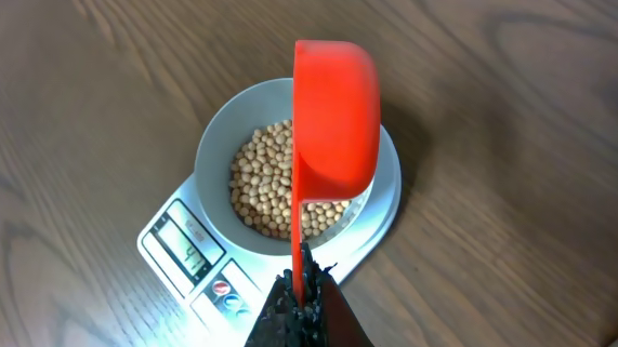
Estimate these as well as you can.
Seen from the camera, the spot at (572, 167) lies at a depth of 0.273 m.
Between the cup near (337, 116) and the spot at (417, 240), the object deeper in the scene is the spot at (417, 240).
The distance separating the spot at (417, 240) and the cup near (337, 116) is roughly 0.213 m.
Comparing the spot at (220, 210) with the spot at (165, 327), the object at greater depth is the spot at (165, 327).
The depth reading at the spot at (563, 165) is 0.274 m.
